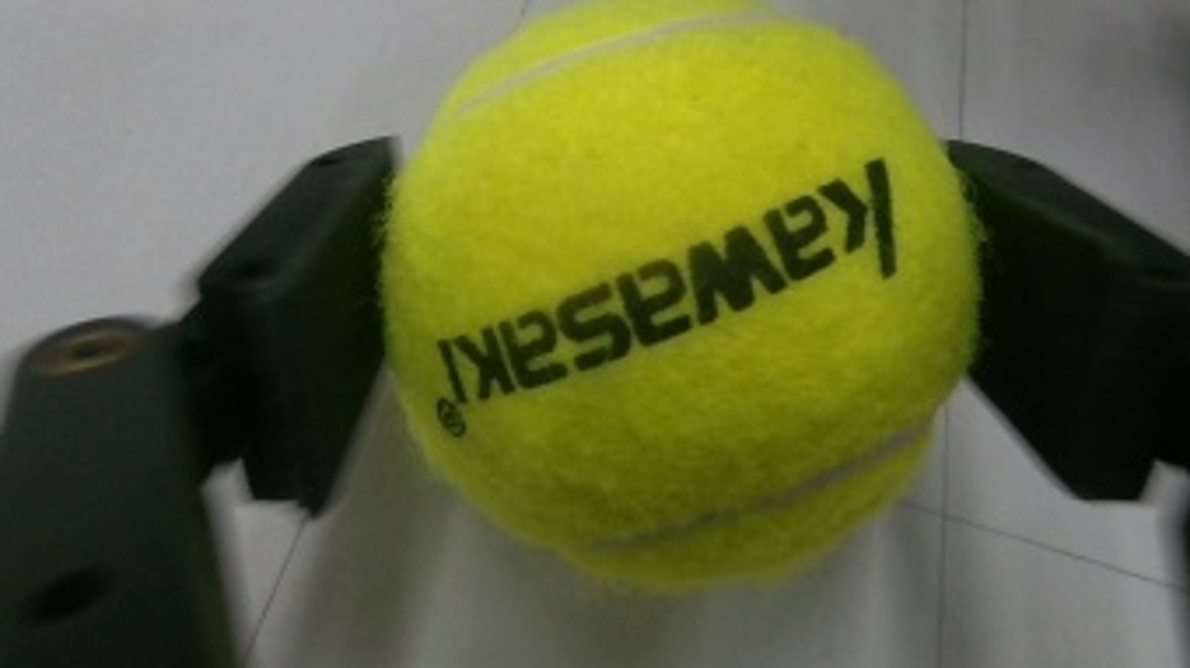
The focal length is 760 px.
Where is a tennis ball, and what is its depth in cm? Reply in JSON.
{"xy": [680, 236], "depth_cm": 5.6}
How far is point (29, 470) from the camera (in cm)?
5.4
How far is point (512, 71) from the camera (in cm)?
6.7
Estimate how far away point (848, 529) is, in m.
0.07
